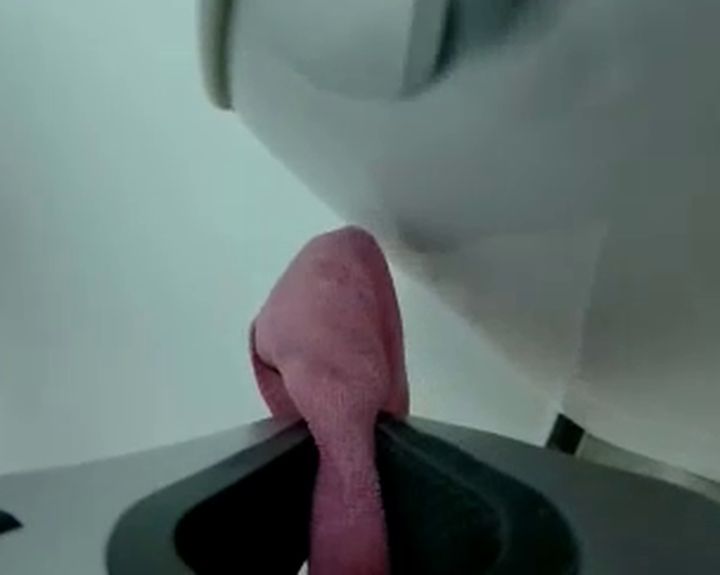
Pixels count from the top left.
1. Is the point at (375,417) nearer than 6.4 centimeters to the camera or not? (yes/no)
No.
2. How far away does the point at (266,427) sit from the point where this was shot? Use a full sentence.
The camera sees the point at (266,427) at a depth of 9.7 centimeters.
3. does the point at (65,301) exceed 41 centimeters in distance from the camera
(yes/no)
No.
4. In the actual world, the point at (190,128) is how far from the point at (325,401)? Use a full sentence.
Going straight from the point at (190,128) to the point at (325,401) covers 25.4 centimeters.
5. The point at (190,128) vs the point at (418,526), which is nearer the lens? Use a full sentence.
Depth-wise, of the point at (190,128) and the point at (418,526), the nearer is the point at (418,526).
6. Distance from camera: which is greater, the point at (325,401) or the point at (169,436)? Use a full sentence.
Depth comparison of the point at (325,401) and the point at (169,436): the farther is the point at (169,436).
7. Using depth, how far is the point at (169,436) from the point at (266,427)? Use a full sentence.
The actual distance between the point at (169,436) and the point at (266,427) is close to 21.0 centimeters.
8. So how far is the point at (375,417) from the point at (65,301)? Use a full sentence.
From the point at (375,417) to the point at (65,301) it is 24.9 centimeters.
